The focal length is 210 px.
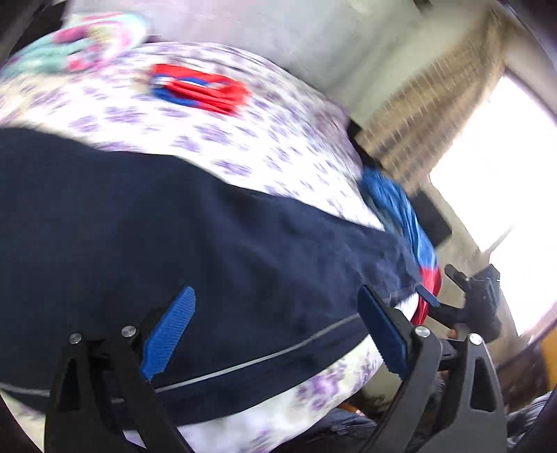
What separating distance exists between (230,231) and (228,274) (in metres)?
0.046

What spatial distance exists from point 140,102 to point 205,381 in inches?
16.39

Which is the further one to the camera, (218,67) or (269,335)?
(218,67)

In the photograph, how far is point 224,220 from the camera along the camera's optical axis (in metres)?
0.204

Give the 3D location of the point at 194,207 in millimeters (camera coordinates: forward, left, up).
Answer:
(187, 74, 19)

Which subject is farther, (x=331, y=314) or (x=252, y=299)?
(x=331, y=314)

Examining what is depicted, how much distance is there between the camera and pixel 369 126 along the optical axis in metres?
0.798

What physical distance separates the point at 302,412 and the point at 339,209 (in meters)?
0.386

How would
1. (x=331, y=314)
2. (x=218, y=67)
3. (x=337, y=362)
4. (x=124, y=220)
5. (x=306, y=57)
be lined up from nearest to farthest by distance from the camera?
(x=124, y=220) → (x=337, y=362) → (x=331, y=314) → (x=218, y=67) → (x=306, y=57)

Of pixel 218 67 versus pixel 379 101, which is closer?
pixel 218 67

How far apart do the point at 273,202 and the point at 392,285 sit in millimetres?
252

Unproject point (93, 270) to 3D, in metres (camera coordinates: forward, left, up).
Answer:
(0.104, 0.123, -0.028)

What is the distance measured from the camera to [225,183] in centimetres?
22.1

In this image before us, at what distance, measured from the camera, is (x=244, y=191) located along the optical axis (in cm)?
23.8

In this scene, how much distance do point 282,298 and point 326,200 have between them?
28.9cm

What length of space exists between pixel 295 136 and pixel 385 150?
0.474 m

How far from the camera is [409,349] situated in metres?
0.061

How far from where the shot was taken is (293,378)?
143 mm

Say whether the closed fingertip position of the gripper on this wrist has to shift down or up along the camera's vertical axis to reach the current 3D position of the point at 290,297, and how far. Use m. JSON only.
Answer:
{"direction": "down", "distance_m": 0.030}

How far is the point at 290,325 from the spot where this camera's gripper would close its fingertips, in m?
0.069

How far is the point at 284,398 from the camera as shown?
0.131 meters

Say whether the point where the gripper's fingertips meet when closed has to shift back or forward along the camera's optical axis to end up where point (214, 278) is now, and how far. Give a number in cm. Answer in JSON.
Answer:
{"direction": "forward", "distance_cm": 3.5}

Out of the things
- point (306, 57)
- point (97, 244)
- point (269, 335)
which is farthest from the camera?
point (306, 57)

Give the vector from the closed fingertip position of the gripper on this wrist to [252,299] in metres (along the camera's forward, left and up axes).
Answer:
(0.042, 0.019, -0.024)

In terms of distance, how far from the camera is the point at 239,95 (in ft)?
1.476

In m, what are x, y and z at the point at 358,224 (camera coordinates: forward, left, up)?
(0.366, -0.147, 0.007)

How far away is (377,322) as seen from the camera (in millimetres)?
85
